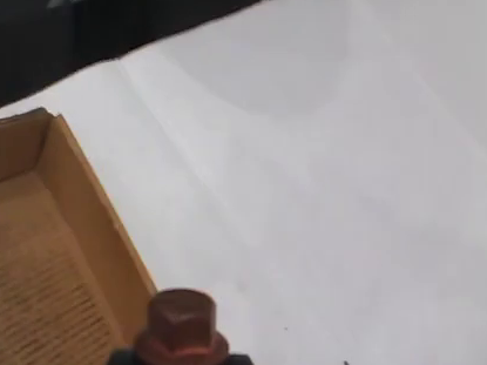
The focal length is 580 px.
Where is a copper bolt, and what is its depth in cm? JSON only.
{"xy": [181, 344], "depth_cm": 10.2}
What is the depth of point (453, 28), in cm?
51.0
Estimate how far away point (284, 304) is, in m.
0.34
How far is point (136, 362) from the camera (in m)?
0.11
